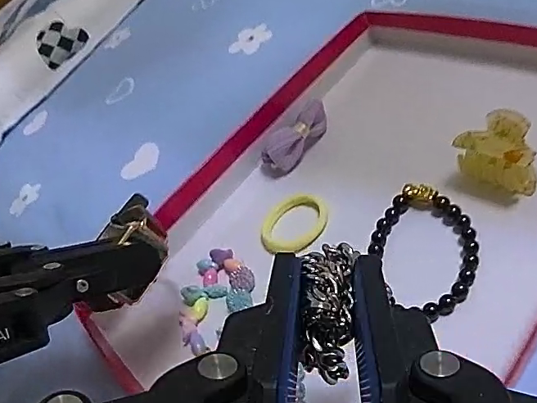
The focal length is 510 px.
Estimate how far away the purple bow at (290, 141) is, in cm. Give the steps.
Physical size ≈ 5.2 cm
Edge pixels: (268, 168), (322, 104)
Apparent size = √((322 − 268)² + (168 − 104)²) = 84 px
Distance from the camera = focal length × physical size / apparent size = 510 × 5.2 / 84 = 31.6 cm
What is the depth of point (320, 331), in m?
0.107
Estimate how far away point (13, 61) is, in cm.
57.8
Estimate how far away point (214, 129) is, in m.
0.373
